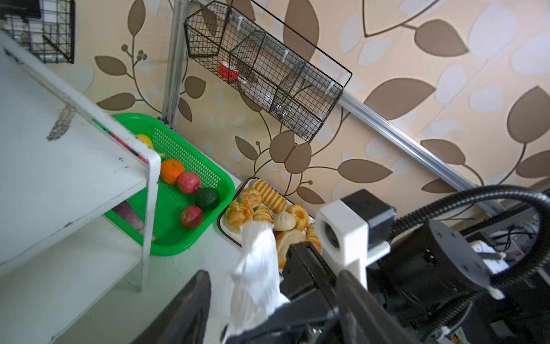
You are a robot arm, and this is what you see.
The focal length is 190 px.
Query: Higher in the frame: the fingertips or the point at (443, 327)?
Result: The fingertips are higher in the frame.
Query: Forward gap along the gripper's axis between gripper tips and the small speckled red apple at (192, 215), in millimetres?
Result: Something like 321 mm.
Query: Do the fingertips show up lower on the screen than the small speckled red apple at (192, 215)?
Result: Yes.
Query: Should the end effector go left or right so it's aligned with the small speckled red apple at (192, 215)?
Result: My answer: left.
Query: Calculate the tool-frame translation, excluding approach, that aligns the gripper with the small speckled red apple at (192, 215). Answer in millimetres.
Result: Shift 200 mm to the left and 216 mm down.
